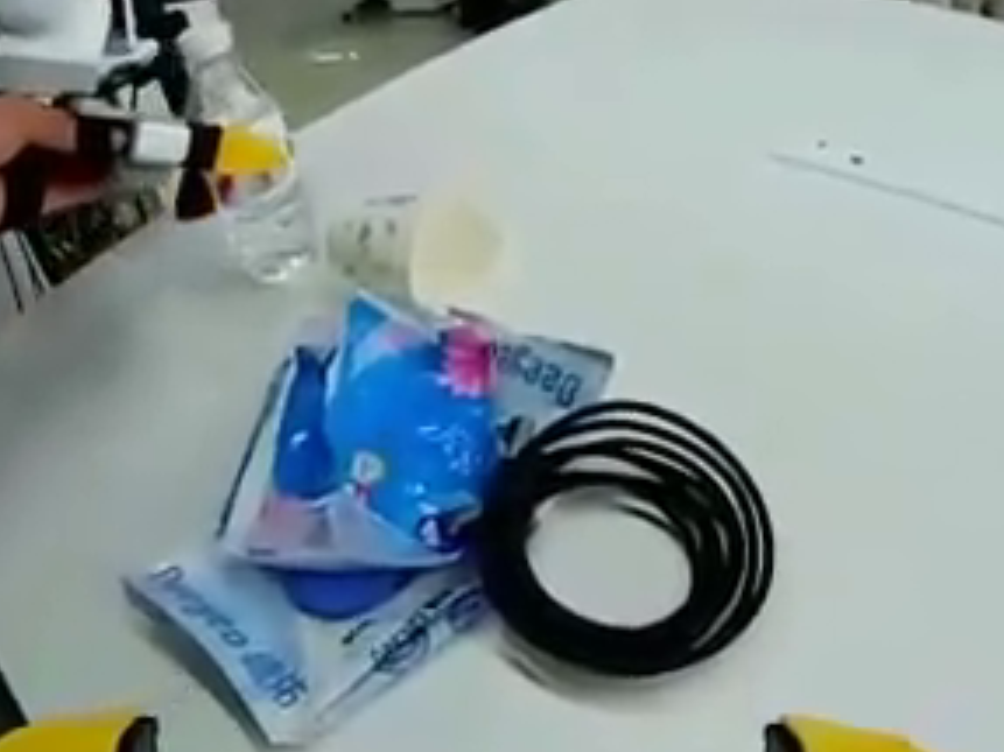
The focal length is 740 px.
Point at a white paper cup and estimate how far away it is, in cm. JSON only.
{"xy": [425, 250], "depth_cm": 38.9}
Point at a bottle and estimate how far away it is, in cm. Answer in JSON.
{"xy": [260, 211], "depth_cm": 45.4}
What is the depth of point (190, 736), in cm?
25.0
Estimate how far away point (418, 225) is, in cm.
38.2
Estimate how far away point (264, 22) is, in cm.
439.3
